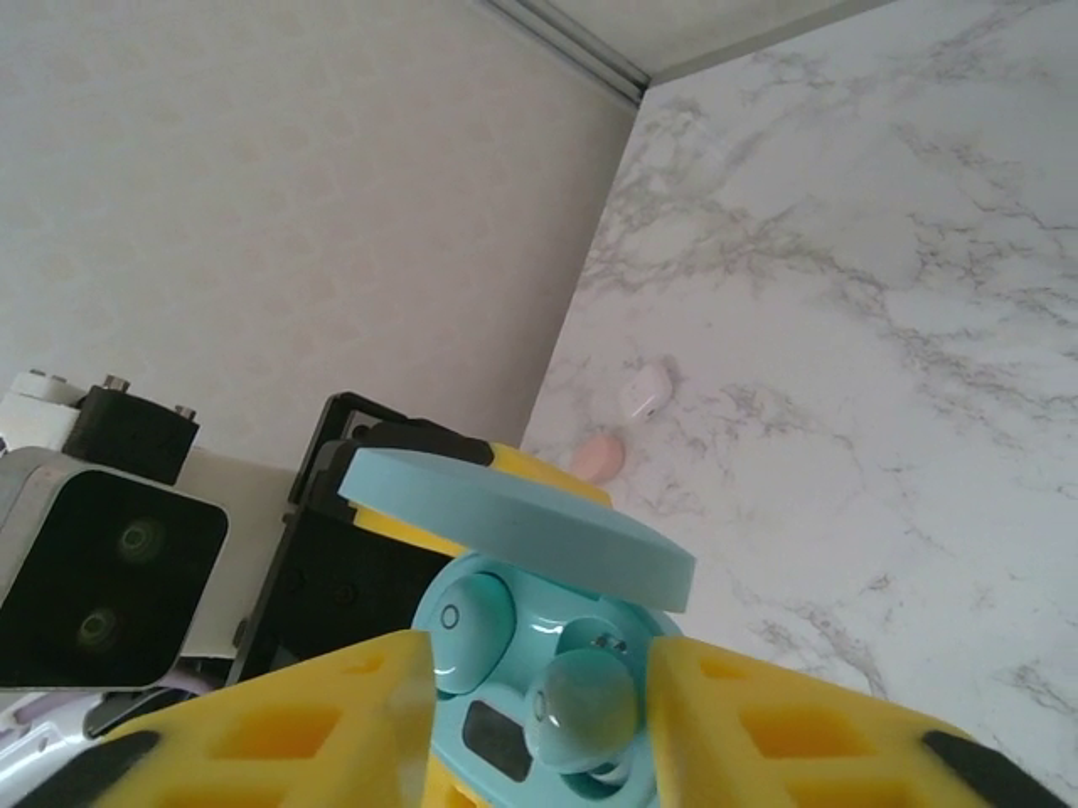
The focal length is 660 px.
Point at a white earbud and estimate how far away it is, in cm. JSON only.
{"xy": [640, 393], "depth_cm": 63.2}
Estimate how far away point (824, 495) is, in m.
0.449
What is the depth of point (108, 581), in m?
0.131
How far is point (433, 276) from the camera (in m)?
0.769
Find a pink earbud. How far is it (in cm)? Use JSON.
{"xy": [593, 451], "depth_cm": 63.8}
